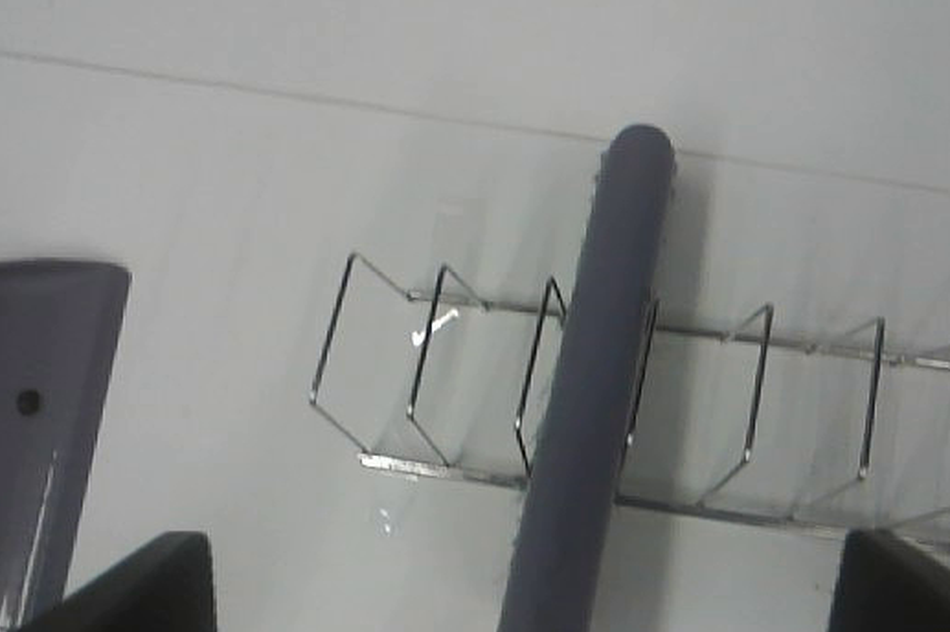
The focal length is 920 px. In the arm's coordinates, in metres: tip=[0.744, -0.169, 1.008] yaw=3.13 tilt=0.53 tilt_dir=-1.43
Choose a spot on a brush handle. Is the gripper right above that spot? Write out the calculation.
Brush handle: at (579, 502)
Where the gripper would land: (559, 540)
Error right in the picture ≈ 0.007 m
Error up in the picture ≈ 0.013 m
Picture right, in the arm's axes = (cos(yaw), sin(yaw)) = (cos(3.13), sin(3.13)) = (-1.000, 0.012)
Picture up, in the arm's axes = (-sin(yaw), cos(yaw)) = (-0.012, -1.000)
Move = error right × picture right + error up × picture up = 0.007 × (-1.000, 0.012) + 0.013 × (-0.012, -1.000) = (-0.007, -0.013) m
New position = tip + move = (0.744, -0.169) + (-0.007, -0.013) = (0.737, -0.182) m
Length of the move = √((-0.007)² + (-0.013)²) = 0.015 m
Lined up (within 0.02 m)? 0.015 < 0.02, so yes
